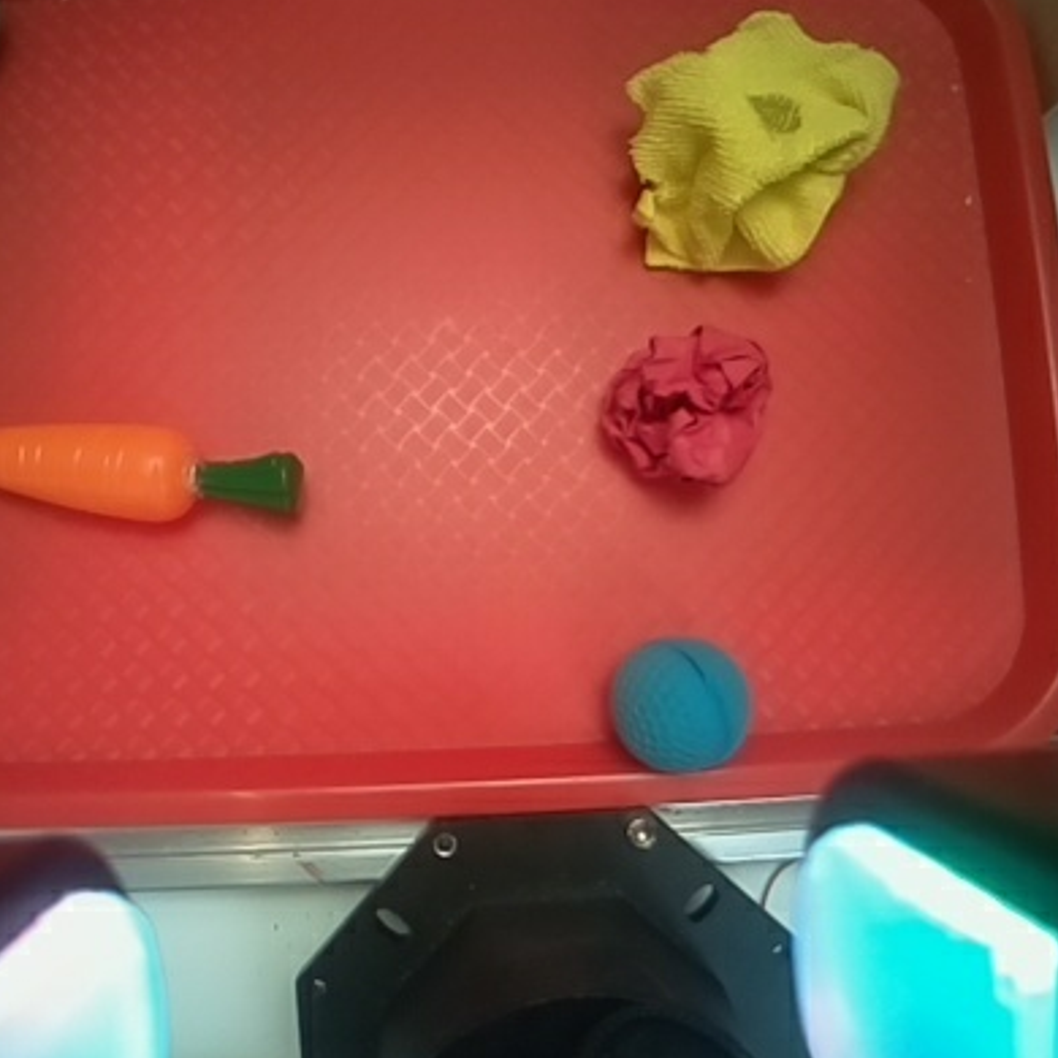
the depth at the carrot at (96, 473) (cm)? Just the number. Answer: 26.4
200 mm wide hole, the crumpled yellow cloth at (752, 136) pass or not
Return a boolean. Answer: true
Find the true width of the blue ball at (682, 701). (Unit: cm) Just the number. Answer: 4.0
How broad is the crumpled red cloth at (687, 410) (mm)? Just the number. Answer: 47
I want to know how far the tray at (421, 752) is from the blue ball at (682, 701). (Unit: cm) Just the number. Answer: 8.2
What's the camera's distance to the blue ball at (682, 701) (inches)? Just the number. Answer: 10.2
